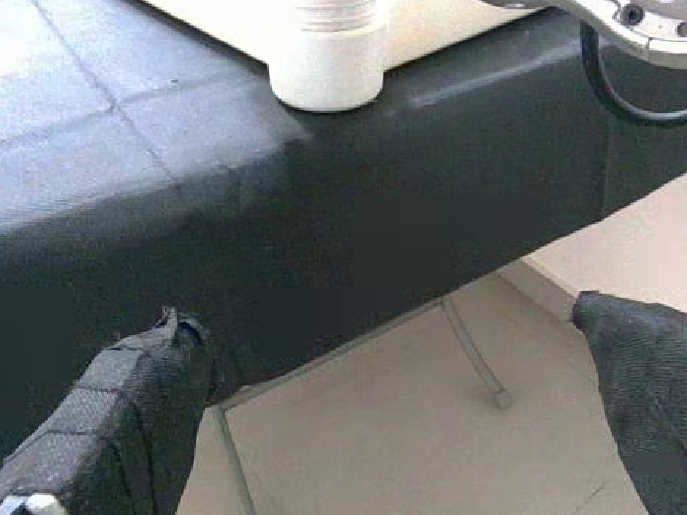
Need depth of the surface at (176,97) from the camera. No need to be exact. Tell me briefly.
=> 11 inches, roughly.
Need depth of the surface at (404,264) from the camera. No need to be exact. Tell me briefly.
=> 12 inches, roughly.
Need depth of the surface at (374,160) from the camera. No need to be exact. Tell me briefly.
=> 10 inches, roughly.
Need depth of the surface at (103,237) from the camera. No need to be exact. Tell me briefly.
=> 9 inches, roughly.
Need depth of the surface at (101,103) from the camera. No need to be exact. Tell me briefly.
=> 11 inches, roughly.
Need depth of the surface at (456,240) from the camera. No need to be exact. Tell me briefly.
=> 12 inches, roughly.
